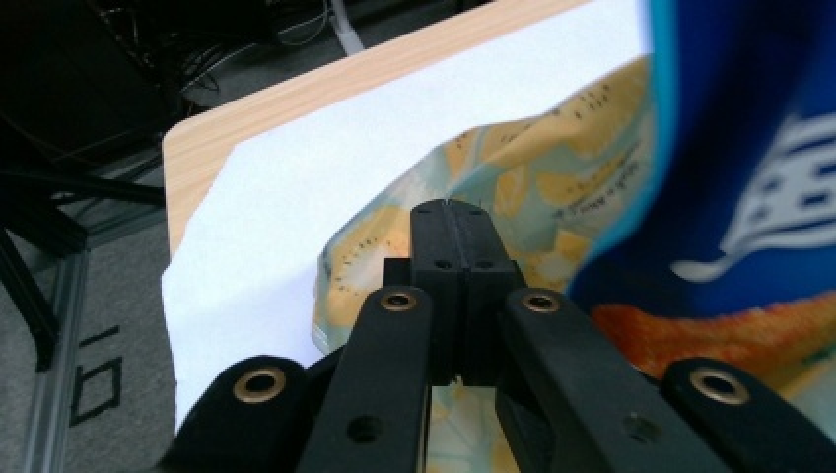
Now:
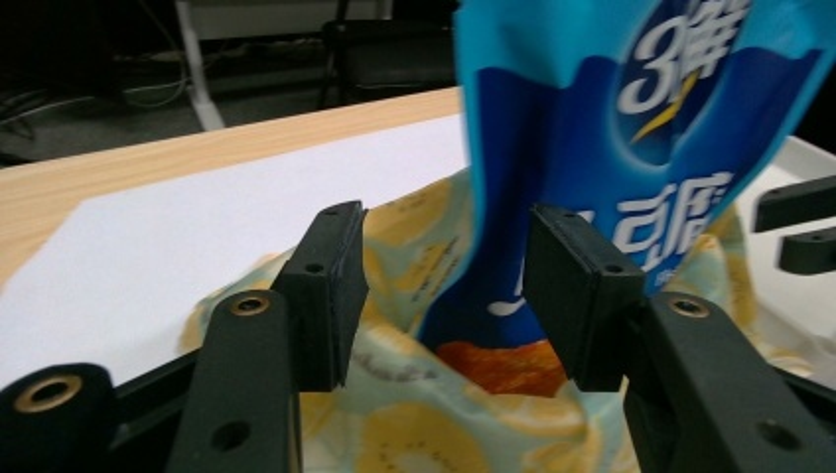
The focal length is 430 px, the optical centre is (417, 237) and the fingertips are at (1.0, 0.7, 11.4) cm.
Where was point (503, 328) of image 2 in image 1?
[693, 295]
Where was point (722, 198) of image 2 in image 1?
out of view
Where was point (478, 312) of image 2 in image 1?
[655, 273]
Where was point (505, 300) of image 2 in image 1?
[699, 259]
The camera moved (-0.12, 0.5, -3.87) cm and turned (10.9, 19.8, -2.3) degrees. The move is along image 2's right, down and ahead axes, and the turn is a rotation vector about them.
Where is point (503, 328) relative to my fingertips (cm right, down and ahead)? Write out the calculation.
Match in image 1: (693, 295)
Lens distortion: small
Corrected for the turn = (693, 295) rotated by (-10.9, -19.8, 2.3) degrees = (519, 375)
Shift in y = 375 - 328 = 47 px
Pixels from centre = 375 - 237 = 138 px
Depth = (focal length * move down - pixels from centre * move ahead) / shift = (430 * 0.5 - 138 * (-3.87)) / 47 = (215 - (-534.06)) / 47 = 749.06 / 47 = 15.9 cm
Right of the camera = (x - centre x) * depth / focal length = (503 - 417) * 15.9 / 430 = 3.2 cm
Down from the camera = (y - centre y) * depth / focal length = (328 - 237) * 15.9 / 430 = 3.4 cm
Offset = (right, down, depth) - fingertips = (3.2, 3.4, 15.9) - (1.0, 0.7, 11.4) = (2.2, 2.7, 4.5) cm
Between the fingers? no
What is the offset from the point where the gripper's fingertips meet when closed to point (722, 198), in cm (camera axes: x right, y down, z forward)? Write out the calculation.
Match in image 1: out of view, so can't triangulate
Estimated depth ~ 17.5 cm
Right of the camera ~ 12.6 cm
Down from the camera ~ -1.6 cm
Offset = (right, down, depth) - fingertips = (12.6, -1.6, 17.5) - (1.0, 0.7, 11.4) = (11.6, -2.3, 6.1) cm
Between the fingers? no
